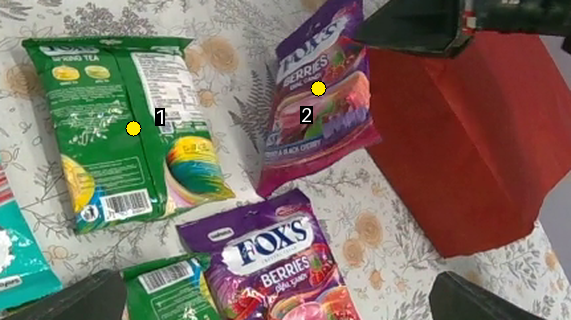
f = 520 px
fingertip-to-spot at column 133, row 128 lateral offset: 11.4 centimeters left.
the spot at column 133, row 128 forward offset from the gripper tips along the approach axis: 21.8 centimeters.
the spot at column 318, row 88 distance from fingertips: 33.1 centimeters.
